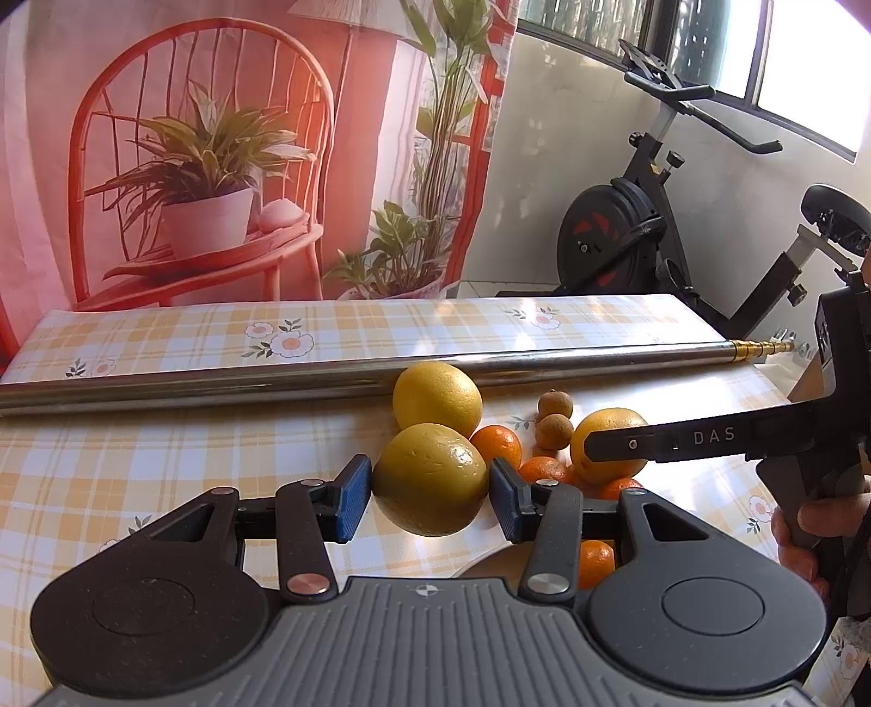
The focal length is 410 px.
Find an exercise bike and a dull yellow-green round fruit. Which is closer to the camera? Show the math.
Exercise bike: at (626, 229), depth ≈ 109.4 cm
Dull yellow-green round fruit: at (431, 479), depth ≈ 13.4 cm
Depths: 13.4 < 109.4
Answer: dull yellow-green round fruit
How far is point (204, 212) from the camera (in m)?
0.465
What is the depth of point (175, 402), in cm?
24.9
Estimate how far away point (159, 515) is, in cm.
19.5
